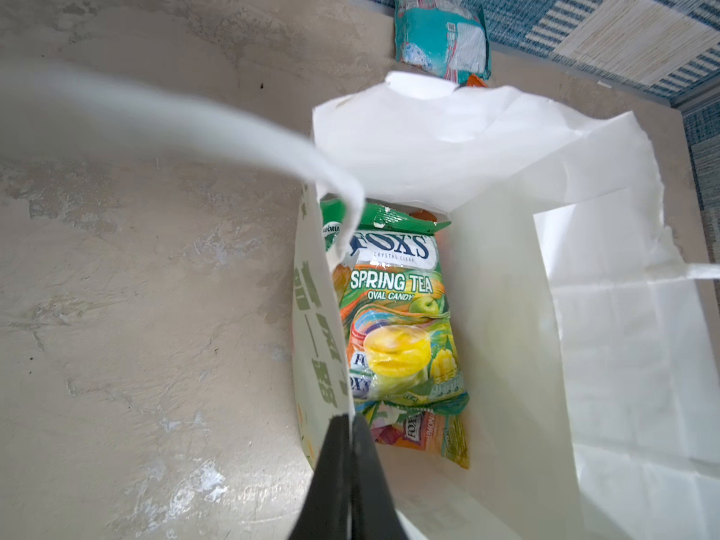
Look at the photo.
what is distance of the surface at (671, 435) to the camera 143 mm.
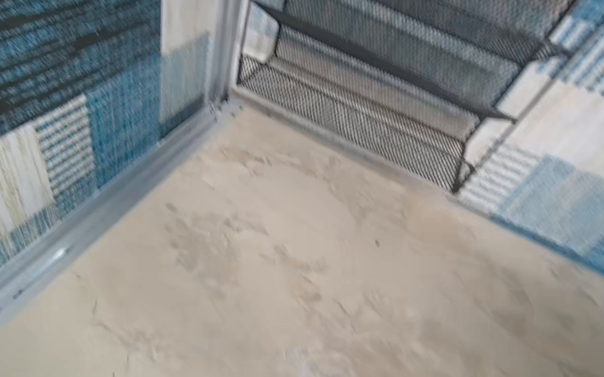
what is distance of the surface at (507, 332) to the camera 445 mm.
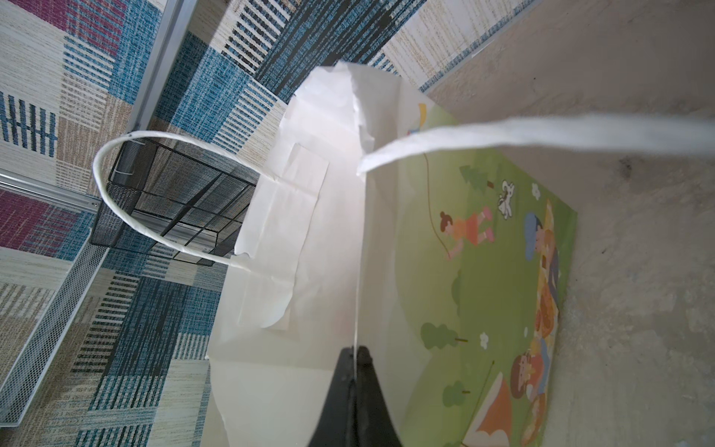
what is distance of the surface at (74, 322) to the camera 649 mm.
